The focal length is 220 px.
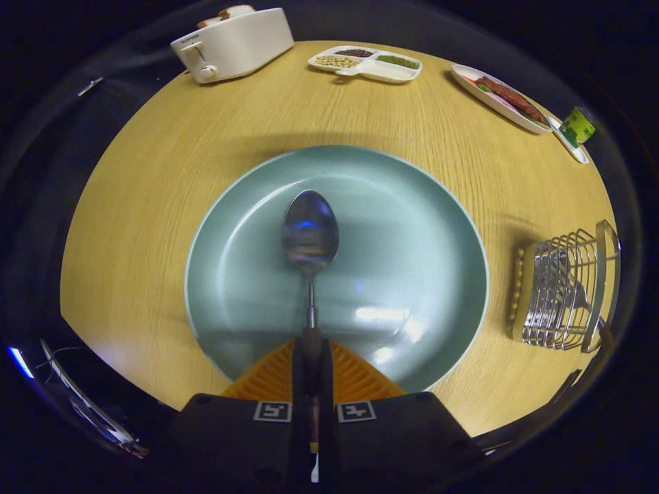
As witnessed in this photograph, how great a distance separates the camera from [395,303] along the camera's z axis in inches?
5.60

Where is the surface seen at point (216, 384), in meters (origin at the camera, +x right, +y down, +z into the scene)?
(-0.093, 0.132, 0.136)

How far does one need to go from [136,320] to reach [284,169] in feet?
0.699

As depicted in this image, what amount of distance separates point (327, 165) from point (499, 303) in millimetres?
186

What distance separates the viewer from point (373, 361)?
13.2 centimetres

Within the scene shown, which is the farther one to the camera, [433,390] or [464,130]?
[464,130]

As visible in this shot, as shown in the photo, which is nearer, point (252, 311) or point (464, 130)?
point (252, 311)

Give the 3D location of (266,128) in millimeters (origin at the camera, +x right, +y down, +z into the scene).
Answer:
(-60, -137, 190)

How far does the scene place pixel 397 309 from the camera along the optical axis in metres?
0.141

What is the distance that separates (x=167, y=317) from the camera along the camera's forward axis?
149 millimetres

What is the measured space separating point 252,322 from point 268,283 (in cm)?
3.4

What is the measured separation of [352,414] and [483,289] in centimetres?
11.9

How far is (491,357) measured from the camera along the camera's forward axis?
0.129 m

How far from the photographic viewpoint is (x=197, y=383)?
0.447 ft

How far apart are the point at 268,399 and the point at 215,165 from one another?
0.706ft

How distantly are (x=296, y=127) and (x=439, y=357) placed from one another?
251 mm

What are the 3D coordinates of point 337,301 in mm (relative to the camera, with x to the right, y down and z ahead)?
(6, 41, 145)

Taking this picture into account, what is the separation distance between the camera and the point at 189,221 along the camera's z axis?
16.9 cm

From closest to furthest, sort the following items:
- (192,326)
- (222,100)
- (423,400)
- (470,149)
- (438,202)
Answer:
(423,400), (192,326), (438,202), (470,149), (222,100)

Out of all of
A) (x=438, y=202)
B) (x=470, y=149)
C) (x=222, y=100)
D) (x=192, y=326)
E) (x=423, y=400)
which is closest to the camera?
(x=423, y=400)

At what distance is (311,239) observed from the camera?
141 millimetres

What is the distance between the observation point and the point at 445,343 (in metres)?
0.126

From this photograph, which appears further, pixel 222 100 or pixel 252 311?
pixel 222 100
